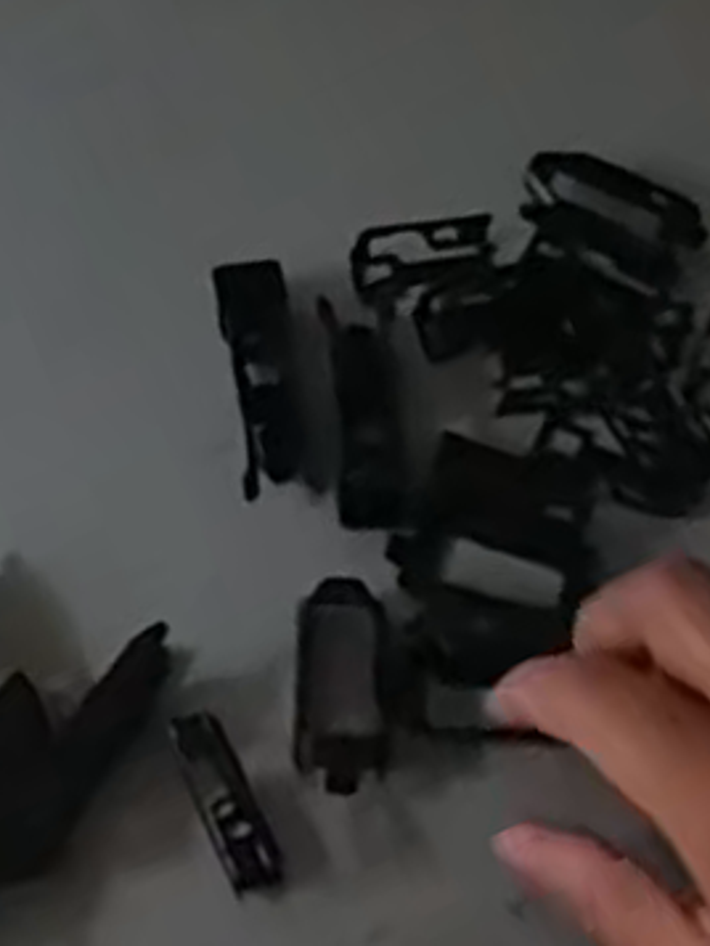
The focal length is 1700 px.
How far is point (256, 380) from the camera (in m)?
0.438
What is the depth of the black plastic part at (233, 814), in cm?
38.5
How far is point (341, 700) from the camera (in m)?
0.397
